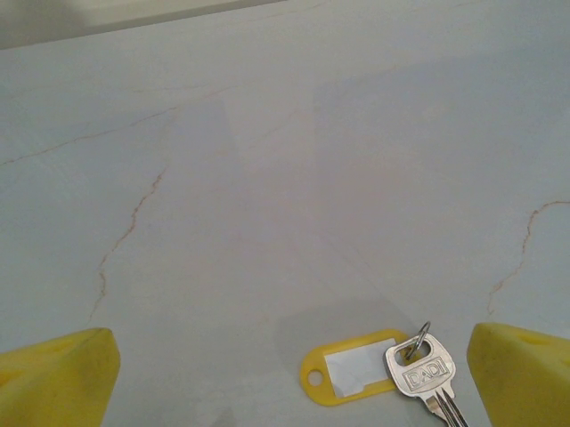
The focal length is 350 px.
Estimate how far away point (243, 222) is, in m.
0.190
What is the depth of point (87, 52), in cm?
33.4
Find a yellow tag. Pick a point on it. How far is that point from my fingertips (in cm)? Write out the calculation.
Where the fingertips would meet: pixel (291, 343), depth: about 9.4 cm
Yellow tag: pixel (345, 371), depth: about 13.9 cm
Forward = object depth - fingertip depth = 13.9 - 9.4 = 4.5 cm
Right of the fingertips: about 2.2 cm
Down from the fingertips: about 2.8 cm
Straight-line distance = sqrt(forward^2 + right^2 + down^2) = sqrt(4.5^2 + 2.2^2 + 2.8^2) = 5.7 cm
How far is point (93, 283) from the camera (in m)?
0.178
